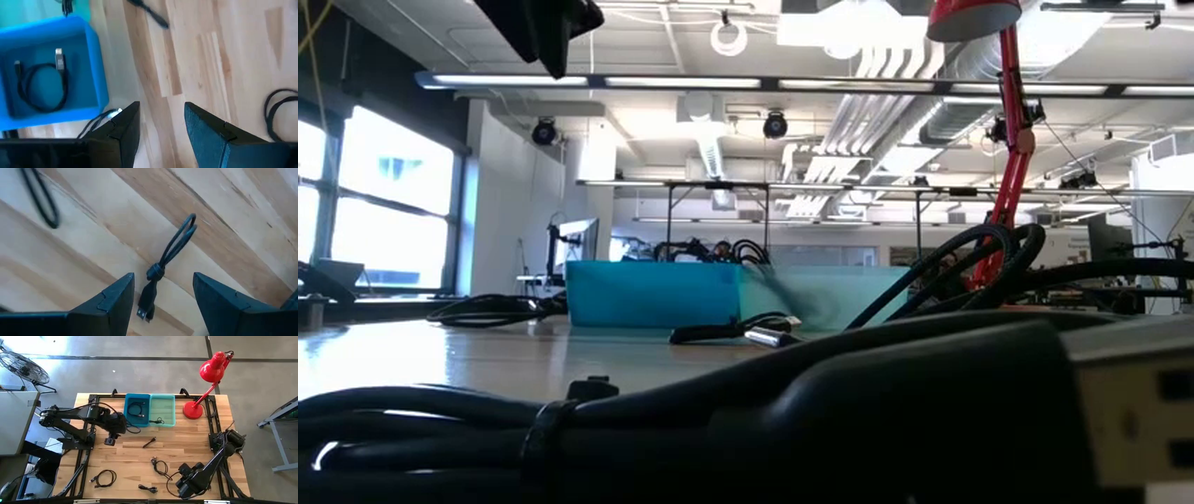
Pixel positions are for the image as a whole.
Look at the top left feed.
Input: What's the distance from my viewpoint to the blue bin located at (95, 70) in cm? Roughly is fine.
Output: 28 cm
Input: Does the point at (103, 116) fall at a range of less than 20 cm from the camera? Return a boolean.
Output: false
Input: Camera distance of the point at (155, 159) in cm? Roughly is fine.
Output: 33 cm
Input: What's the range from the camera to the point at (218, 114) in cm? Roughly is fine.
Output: 31 cm
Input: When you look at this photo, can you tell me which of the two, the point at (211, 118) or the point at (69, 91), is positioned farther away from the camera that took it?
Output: the point at (69, 91)
